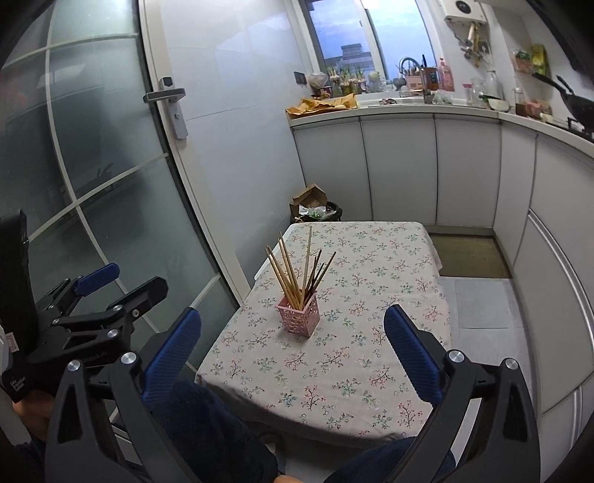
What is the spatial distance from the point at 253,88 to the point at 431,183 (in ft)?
3.449

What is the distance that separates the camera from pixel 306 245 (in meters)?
0.899

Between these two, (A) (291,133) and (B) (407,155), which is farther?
(A) (291,133)

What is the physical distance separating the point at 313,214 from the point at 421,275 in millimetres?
636

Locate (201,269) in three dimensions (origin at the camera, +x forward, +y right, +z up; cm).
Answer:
(59.7, -25.3, -6.5)

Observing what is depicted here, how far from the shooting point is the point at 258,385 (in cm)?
45.0

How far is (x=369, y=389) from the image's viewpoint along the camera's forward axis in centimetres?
38.6

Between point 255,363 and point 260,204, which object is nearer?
point 255,363

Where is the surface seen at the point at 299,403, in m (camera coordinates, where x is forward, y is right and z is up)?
(0.398, 0.015, -0.329)

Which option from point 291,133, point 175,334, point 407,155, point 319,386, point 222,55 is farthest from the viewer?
point 291,133

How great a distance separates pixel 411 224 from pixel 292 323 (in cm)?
63.4

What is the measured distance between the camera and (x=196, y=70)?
0.594 metres

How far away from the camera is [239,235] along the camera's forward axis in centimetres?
91.3

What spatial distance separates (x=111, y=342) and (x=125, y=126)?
0.486 meters

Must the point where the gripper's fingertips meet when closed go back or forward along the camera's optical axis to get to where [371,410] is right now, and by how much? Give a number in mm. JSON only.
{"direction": "forward", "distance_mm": 215}

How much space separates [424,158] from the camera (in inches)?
39.66

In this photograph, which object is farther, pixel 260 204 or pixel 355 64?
pixel 355 64

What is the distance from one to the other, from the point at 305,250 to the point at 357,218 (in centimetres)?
65.9

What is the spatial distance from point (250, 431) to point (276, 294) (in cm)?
44.7

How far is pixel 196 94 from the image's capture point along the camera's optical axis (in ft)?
2.053

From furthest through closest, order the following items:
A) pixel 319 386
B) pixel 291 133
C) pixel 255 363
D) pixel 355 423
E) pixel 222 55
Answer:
pixel 291 133 > pixel 222 55 > pixel 255 363 > pixel 319 386 > pixel 355 423

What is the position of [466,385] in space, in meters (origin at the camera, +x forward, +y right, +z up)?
(0.050, 0.059, -0.048)

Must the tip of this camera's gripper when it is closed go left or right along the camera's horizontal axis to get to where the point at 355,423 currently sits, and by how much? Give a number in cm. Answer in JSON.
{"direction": "right", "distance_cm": 12.0}

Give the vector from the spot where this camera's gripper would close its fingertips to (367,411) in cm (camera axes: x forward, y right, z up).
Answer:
(21.6, 14.6, -28.6)

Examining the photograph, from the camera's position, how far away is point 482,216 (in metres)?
1.002

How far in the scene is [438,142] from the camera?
924 millimetres

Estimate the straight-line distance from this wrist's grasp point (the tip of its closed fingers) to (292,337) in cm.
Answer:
47.3
